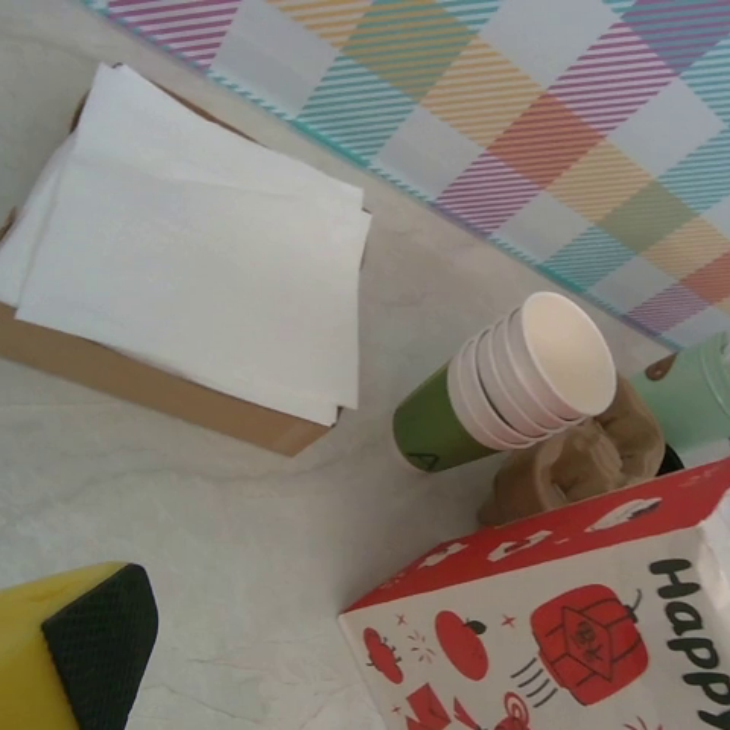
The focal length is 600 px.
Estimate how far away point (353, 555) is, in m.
0.419
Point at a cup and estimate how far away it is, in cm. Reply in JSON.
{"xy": [563, 364], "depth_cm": 41.5}
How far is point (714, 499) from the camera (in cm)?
23.8
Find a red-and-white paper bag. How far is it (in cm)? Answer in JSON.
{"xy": [583, 615], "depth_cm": 25.7}
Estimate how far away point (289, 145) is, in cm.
56.8
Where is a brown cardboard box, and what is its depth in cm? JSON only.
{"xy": [79, 361], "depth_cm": 32.8}
